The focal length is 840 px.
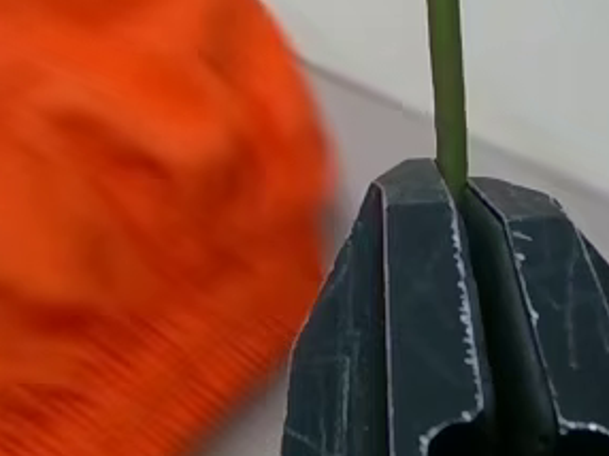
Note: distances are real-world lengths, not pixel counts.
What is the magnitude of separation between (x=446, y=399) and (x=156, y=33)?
0.721 ft

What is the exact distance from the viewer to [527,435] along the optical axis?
63 millimetres

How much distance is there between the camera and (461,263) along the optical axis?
0.235ft

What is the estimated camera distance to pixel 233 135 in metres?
0.235

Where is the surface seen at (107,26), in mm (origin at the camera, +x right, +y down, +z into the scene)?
(-60, -62, 266)

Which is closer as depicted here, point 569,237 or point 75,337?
point 569,237

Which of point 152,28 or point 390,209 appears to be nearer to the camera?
point 390,209

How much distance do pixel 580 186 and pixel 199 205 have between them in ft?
0.471

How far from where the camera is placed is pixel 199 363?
0.680 feet

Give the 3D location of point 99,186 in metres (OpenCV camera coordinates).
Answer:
(-0.051, -0.011, 0.221)

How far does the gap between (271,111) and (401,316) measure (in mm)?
187

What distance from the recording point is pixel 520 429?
0.209 ft

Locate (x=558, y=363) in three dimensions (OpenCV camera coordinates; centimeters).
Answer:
(1.9, 1.0, 6.3)

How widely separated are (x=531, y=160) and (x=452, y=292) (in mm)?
244

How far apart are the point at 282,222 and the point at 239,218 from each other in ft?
0.039

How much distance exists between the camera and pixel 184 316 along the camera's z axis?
0.212 m

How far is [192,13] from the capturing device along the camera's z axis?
26.6 cm

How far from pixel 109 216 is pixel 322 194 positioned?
2.31 inches

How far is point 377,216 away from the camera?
0.261 ft

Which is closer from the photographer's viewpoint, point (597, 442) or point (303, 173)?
point (597, 442)

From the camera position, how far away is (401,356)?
6.4cm
